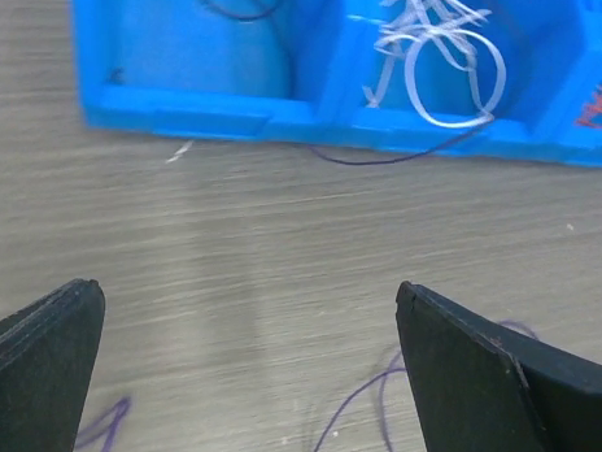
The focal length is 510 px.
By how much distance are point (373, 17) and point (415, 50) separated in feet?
0.29

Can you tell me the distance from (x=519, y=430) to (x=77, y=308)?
10.1cm

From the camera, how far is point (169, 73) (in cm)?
35.4

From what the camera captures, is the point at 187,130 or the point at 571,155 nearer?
the point at 187,130

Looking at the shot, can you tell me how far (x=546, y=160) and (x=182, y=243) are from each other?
0.28 meters

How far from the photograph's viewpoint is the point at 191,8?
1.217ft

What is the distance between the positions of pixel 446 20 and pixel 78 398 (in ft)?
1.28

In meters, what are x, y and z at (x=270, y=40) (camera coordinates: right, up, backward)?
(-0.023, 0.138, -0.381)

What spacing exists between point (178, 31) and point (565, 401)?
357mm

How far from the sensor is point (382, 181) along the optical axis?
0.38 metres

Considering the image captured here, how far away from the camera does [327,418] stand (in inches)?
12.99

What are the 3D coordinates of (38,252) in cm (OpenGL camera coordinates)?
(-16.4, -1.7, -30.5)

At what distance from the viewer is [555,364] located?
0.09 m

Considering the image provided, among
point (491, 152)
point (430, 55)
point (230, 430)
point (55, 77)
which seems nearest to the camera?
point (230, 430)

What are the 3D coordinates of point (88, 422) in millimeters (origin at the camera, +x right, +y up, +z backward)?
(-126, -117, -290)

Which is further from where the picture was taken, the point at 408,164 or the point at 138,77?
the point at 408,164

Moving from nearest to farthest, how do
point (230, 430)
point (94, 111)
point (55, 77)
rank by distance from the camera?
point (94, 111), point (230, 430), point (55, 77)

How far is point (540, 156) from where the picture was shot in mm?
387

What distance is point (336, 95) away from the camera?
1.000 ft

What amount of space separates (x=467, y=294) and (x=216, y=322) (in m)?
0.18

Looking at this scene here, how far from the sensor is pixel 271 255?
346 mm

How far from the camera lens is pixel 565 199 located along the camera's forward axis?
42.4cm

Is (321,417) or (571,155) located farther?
(571,155)
